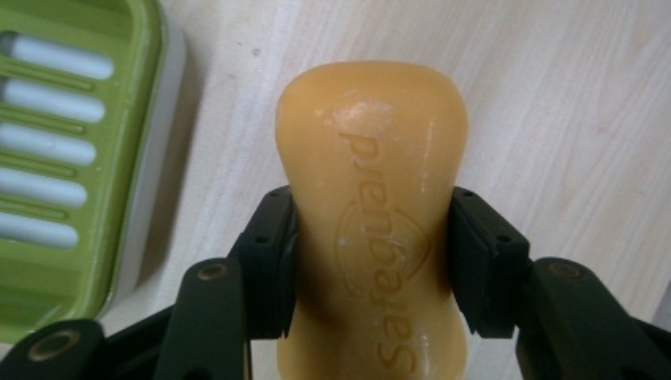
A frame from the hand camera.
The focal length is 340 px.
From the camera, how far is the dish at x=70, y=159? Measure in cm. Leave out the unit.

13.8

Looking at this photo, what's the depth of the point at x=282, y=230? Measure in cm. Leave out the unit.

7.7

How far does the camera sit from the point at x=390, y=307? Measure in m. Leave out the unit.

0.079

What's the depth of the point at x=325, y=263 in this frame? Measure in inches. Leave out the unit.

3.2

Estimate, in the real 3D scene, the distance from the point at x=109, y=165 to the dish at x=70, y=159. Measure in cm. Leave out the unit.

3.8

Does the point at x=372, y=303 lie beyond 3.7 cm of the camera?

Yep

